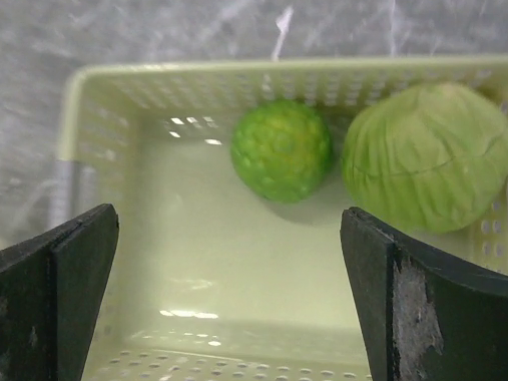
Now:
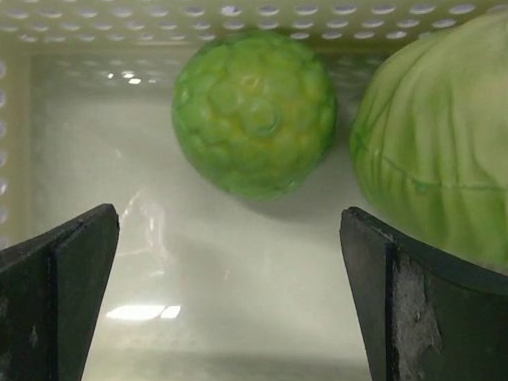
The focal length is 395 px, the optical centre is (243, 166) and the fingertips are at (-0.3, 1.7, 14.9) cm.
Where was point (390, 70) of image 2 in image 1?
[358, 119]
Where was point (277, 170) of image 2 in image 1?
[293, 175]
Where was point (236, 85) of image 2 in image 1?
[269, 126]
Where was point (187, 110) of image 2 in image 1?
[240, 143]
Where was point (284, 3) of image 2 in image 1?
[297, 83]
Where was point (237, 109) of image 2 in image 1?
[270, 139]
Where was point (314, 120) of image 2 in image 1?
[315, 147]
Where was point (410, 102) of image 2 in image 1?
[366, 134]
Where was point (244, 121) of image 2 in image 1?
[273, 145]
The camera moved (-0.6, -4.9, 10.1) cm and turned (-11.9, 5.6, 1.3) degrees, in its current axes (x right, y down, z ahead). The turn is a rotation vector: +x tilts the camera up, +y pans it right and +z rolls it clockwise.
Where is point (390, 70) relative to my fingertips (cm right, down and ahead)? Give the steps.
Same point in image 1: (358, 119)
Lens distortion: small
Without the rotation = (358, 119) rotated by (11.9, -5.6, -1.3) degrees = (319, 32)
Disparity in x = 319 - 390 = -71 px
Pixels from centre = 319 - 243 = 76 px
Depth = (focal length * move right - pixels from centre * move ahead) / disparity = (395 * (-0.6) - 76 * 10.1) / (-71) = (-237 - 767.6) / (-71) = -1004.6 / (-71) = 14.1 cm
Right of the camera = (x - centre x) * depth / focal length = (390 - 243) * 14.1 / 395 = 5.2 cm
Down from the camera = (y - centre y) * depth / focal length = (70 - 166) * 14.1 / 395 = -3.4 cm
Offset = (right, down, depth) - fingertips = (5.2, -3.4, 14.1) - (-0.3, 1.7, 14.9) = (5.5, -5.1, -0.8) cm
If I closed now, would that point be between the fingertips? no
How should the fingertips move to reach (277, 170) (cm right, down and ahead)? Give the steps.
Same point in image 1: (293, 175)
Lens distortion: small
Without the rotation = (293, 175) rotated by (11.9, -5.6, -1.3) degrees = (254, 92)
Disparity in y = 92 - 170 = -78 px
Pixels from centre = 92 - 166 = -74 px
Depth = (focal length * move down - pixels from centre * move ahead) / disparity = (395 * (-4.9) - (-74) * 10.1) / (-78) = (-1935.5 - (-747.4)) / (-78) = -1188.1 / (-78) = 15.2 cm
Right of the camera = (x - centre x) * depth / focal length = (277 - 243) * 15.2 / 395 = 1.3 cm
Down from the camera = (y - centre y) * depth / focal length = (170 - 166) * 15.2 / 395 = 0.2 cm
Offset = (right, down, depth) - fingertips = (1.3, 0.2, 15.2) - (-0.3, 1.7, 14.9) = (1.6, -1.5, 0.3) cm
If I closed now, would that point be between the fingertips? maybe
